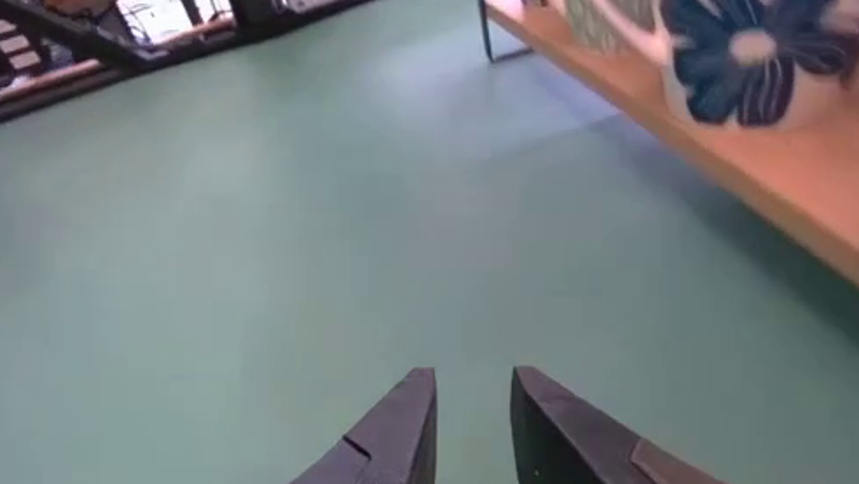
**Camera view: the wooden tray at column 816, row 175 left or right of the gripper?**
right

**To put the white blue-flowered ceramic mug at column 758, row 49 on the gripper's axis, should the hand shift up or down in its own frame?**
up

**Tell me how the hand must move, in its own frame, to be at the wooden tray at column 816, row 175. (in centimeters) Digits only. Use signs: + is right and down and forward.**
12.1, -2.9, 10.1

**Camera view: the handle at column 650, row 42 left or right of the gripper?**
right

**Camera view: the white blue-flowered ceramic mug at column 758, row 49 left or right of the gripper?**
right

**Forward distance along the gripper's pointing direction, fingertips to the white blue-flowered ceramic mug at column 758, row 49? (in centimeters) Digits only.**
11.2

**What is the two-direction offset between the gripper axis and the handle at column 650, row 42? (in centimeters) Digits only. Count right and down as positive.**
7.3, -7.3

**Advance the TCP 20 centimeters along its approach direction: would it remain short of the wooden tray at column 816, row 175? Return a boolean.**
false

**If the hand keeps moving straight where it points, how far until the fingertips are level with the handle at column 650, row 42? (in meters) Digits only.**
0.143

